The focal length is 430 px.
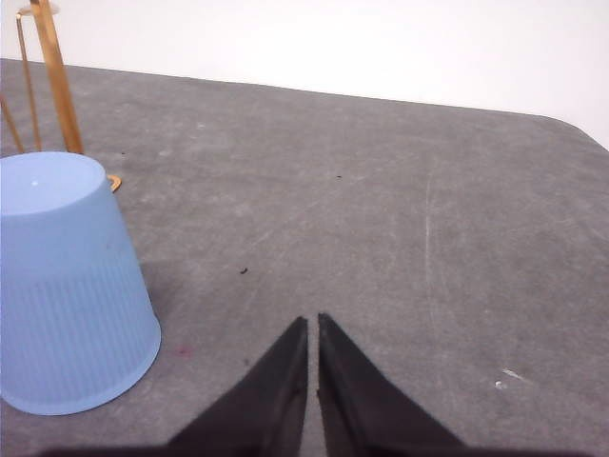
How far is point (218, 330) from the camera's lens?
26.4cm

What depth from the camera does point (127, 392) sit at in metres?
0.225

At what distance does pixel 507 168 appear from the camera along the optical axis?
514 mm

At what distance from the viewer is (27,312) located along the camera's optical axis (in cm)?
18.1

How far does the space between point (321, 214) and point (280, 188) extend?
0.189 ft

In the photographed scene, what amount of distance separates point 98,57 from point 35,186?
1.941ft

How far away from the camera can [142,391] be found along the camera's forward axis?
0.226 m

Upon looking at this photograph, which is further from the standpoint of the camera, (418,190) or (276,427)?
(418,190)

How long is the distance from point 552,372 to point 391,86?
52.0 cm

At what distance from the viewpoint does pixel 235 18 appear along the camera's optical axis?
634 millimetres

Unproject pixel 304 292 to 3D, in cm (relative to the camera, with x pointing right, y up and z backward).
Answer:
(-0.6, -4.6, -30.0)

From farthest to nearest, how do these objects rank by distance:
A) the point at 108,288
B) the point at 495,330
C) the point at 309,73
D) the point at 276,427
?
the point at 309,73 > the point at 495,330 > the point at 108,288 > the point at 276,427

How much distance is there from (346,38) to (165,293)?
504 mm

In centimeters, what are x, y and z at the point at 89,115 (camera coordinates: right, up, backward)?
(-26.6, 13.4, -51.7)

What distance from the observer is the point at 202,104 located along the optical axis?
58.9 centimetres

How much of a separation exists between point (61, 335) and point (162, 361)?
0.209ft

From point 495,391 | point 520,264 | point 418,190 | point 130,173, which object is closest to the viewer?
point 495,391

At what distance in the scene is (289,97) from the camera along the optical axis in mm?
653

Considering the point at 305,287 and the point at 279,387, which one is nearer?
the point at 279,387

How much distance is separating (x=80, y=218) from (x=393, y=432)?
0.158m

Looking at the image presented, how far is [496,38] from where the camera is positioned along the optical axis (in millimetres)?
634

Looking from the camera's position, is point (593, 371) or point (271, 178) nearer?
point (593, 371)

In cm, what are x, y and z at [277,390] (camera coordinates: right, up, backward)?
(-0.7, -3.1, -8.2)
